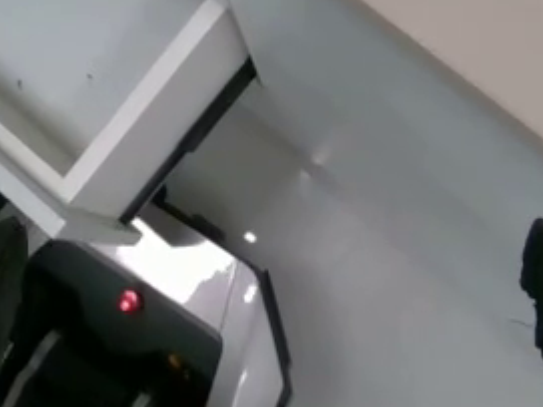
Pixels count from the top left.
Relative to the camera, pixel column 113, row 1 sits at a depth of 64.3 centimetres.
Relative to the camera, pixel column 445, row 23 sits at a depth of 22.0 centimetres.
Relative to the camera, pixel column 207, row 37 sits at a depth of 50.1 centimetres.
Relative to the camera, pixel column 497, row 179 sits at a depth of 28.4 centimetres.
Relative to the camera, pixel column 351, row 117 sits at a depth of 39.4 centimetres.
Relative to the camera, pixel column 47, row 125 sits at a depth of 64.2 centimetres.
